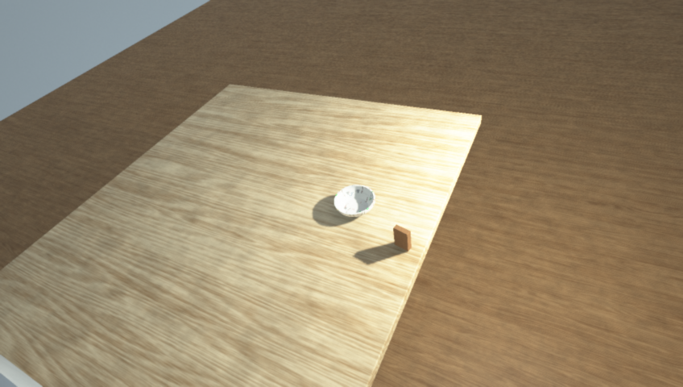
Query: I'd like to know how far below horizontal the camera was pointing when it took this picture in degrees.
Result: 43
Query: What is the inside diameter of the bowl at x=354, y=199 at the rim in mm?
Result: 95
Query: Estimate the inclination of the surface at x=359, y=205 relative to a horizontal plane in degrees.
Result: 0
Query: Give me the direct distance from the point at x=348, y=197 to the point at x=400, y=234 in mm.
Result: 209
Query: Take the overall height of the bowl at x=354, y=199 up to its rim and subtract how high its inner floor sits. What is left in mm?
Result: 26
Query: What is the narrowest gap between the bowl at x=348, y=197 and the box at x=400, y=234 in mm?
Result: 98
